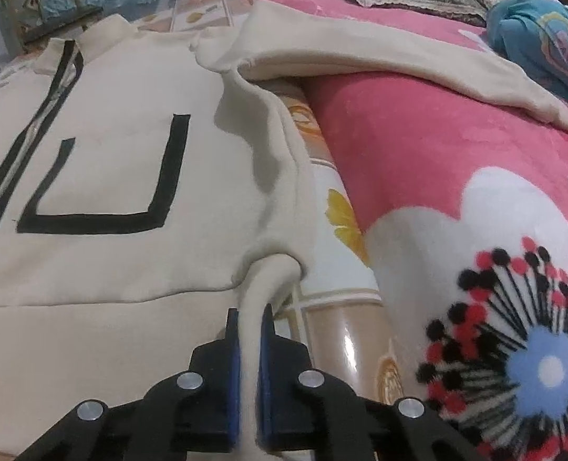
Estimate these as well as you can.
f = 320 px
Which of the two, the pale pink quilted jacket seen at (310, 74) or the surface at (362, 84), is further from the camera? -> pale pink quilted jacket not found
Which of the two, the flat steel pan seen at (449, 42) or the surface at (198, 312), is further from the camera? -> flat steel pan not found
In this picture, how far from the camera is the surface at (446, 111), in metres? -> 0.210
If I drew a straight line from the pink blanket seen at (434, 166) to the surface at (263, 73), how long would it be, in metres? -> 0.153
